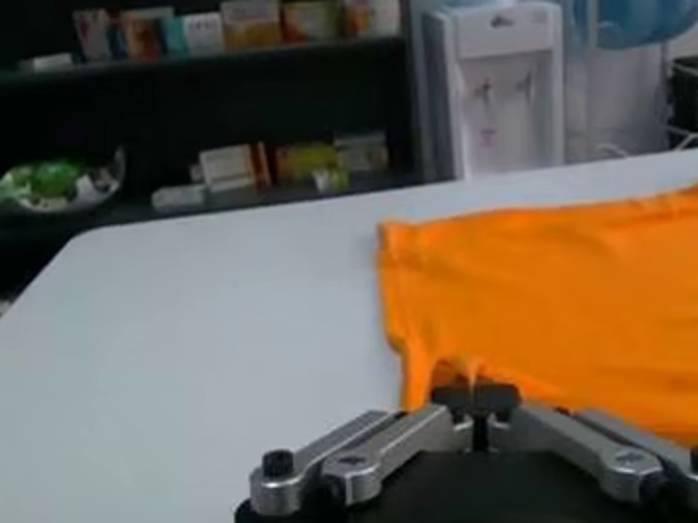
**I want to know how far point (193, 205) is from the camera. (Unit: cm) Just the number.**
175.0

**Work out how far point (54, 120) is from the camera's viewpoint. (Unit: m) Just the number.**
1.867

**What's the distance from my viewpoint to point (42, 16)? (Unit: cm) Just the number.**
178.9

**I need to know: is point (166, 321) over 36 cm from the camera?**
Yes

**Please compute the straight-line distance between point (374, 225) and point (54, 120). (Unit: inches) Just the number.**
60.6

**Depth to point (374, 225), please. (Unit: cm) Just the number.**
61.1

